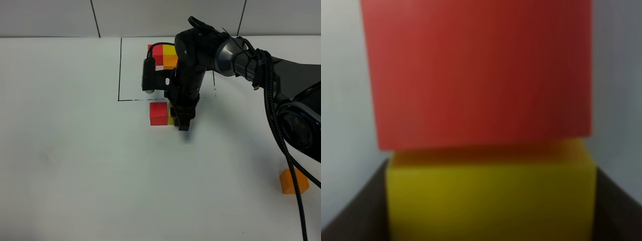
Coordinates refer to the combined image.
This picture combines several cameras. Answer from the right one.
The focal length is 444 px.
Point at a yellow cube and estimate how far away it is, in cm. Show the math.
Pixel: (490, 193)
Endpoints: (386, 189), (594, 189)
Size in pixels = 594 − 386 = 208 px
Actual size ≈ 4.3 cm
Distance from the camera = focal length × actual size ÷ size in pixels = 444 × 4.3 ÷ 208 = 9.2 cm
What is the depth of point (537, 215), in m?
0.09
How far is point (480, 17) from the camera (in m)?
0.08
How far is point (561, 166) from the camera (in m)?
0.09
